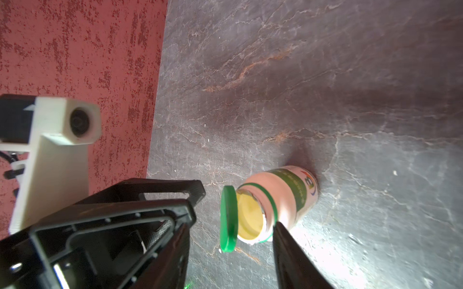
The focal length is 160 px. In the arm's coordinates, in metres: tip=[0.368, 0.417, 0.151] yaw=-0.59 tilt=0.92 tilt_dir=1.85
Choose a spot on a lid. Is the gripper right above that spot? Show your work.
Lid: at (232, 234)
Spot straight below the gripper: (253, 220)
Offset right in the picture ≈ -0.005 m
Offset up in the picture ≈ -0.005 m
Picture right, in the arm's axes = (cos(yaw), sin(yaw)) = (cos(-0.59), sin(-0.59)) = (0.831, -0.556)
Picture up, in the arm's axes = (-sin(yaw), cos(yaw)) = (0.556, 0.831)
Move = offset right × picture right + offset up × picture up = -0.005 × (0.831, -0.556) + (-0.005) × (0.556, 0.831) = (-0.007, -0.001) m
Goal = tip + move = (0.368, 0.417) + (-0.007, -0.001) = (0.361, 0.416) m
Distance to move = √((-0.007)² + (-0.001)²) = 0.007 m
Lined up (within 0.02 m)? 0.007 < 0.02, so yes
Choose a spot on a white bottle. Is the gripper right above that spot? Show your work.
White bottle: at (277, 195)
Spot straight below the gripper: (253, 220)
Offset right in the picture ≈ 0.008 m
Offset up in the picture ≈ 0.014 m
Picture right, in the arm's axes = (cos(yaw), sin(yaw)) = (cos(-0.59), sin(-0.59)) = (0.831, -0.556)
Picture up, in the arm's axes = (-sin(yaw), cos(yaw)) = (0.556, 0.831)
Move = offset right × picture right + offset up × picture up = 0.008 × (0.831, -0.556) + 0.014 × (0.556, 0.831) = (0.014, 0.007) m
Goal = tip + move = (0.368, 0.417) + (0.014, 0.007) = (0.382, 0.424) m
Distance to move = √(0.014² + 0.007²) = 0.016 m
Lined up (within 0.02 m)? 0.016 < 0.02, so yes
